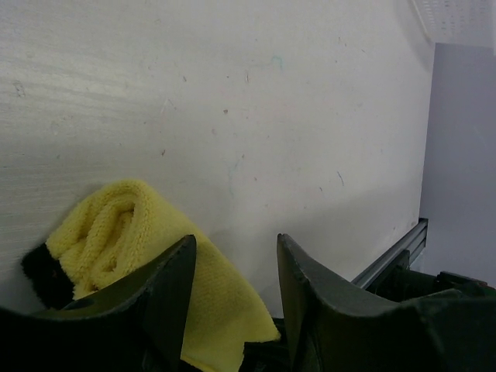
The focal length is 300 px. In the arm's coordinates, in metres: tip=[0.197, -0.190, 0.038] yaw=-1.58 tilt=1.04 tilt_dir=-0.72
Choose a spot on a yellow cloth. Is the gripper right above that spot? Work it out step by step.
Yellow cloth: pixel (125, 224)
Where the gripper would land: (193, 226)
Gap right in the picture ≈ -0.046 m
Gap up in the picture ≈ 0.013 m
Picture right, in the arm's axes = (cos(yaw), sin(yaw)) = (cos(-1.58), sin(-1.58)) = (-0.009, -1.000)
Picture up, in the arm's axes = (-sin(yaw), cos(yaw)) = (1.000, -0.009)
Move = gap right × picture right + gap up × picture up = -0.046 × (-0.009, -1.000) + 0.013 × (1.000, -0.009) = (0.013, 0.046) m
New position = tip + move = (0.197, -0.190) + (0.013, 0.046) = (0.210, -0.144) m
Length of the move = √(0.013² + 0.046²) = 0.048 m
Lined up (within 0.02 m)? 0.048 ≥ 0.02, so no
